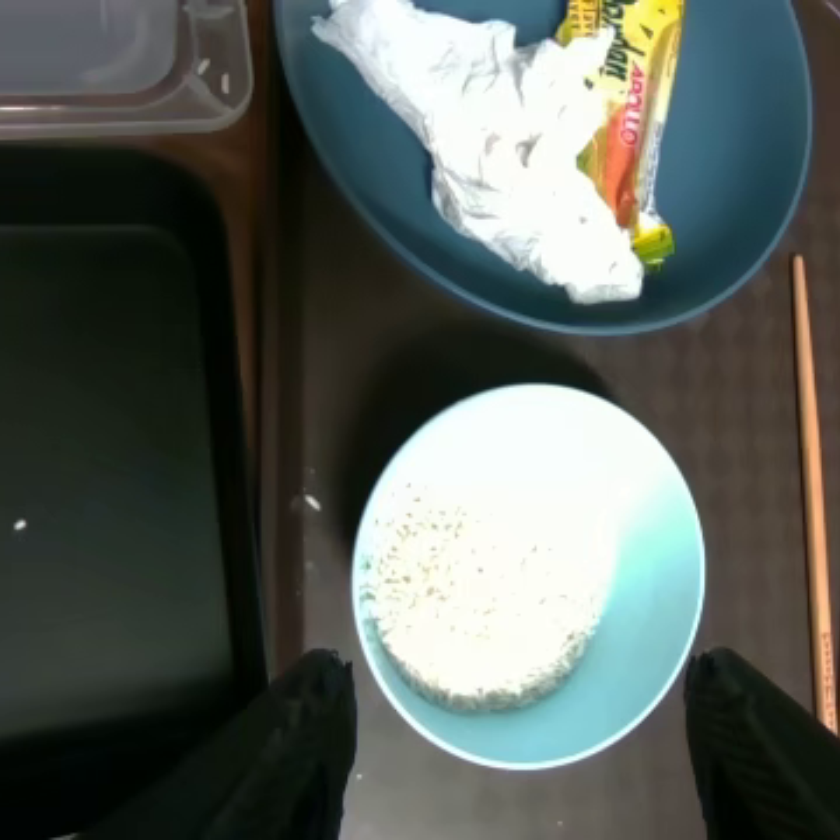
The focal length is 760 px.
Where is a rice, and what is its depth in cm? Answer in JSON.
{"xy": [486, 582], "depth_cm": 26.5}
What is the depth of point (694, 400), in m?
0.322
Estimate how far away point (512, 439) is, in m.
0.266
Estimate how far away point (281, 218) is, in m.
0.267
